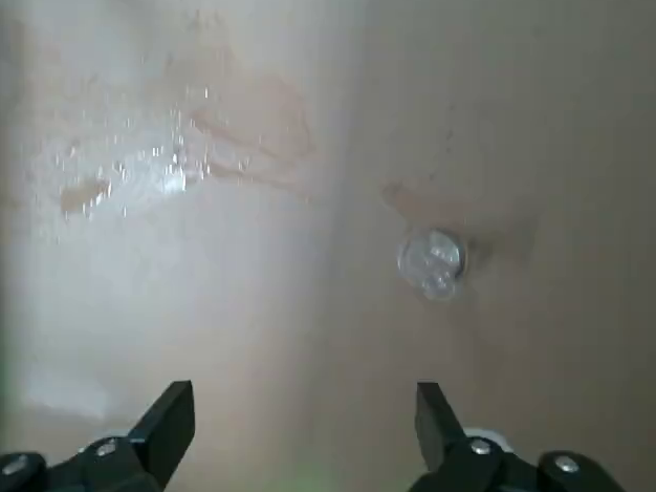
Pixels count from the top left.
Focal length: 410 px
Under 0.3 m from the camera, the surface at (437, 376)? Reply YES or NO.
NO
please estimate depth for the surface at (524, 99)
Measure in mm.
Approximately 526 mm
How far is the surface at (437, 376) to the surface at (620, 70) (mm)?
Approximately 477 mm
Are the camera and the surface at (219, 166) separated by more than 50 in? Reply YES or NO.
NO
